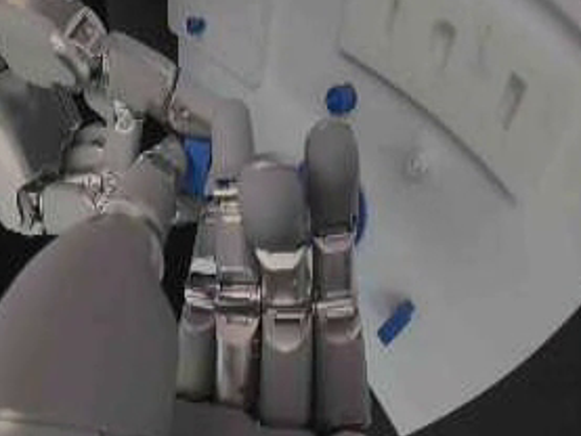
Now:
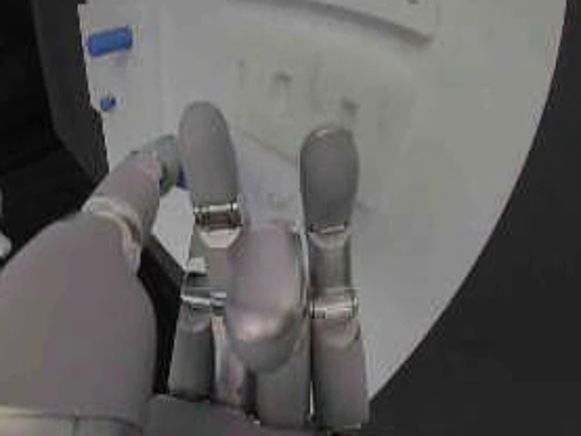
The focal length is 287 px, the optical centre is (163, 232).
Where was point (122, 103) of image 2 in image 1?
[213, 25]
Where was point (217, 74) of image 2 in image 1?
[357, 7]
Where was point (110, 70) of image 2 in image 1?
out of view
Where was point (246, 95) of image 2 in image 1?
[393, 38]
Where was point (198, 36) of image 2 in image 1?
out of view
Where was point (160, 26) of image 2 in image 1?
out of view
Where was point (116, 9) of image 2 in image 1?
out of view
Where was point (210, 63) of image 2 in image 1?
out of view
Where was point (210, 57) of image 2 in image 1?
out of view
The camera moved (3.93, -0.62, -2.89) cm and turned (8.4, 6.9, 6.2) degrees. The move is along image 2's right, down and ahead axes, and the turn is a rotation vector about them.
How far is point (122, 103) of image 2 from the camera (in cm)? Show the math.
Same point in image 1: (213, 25)
Lens distortion: too large to triangulate
Depth ≈ 25.3 cm
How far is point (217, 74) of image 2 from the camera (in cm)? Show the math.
Same point in image 1: (357, 7)
Lens distortion: too large to triangulate
Depth ≈ 15.3 cm
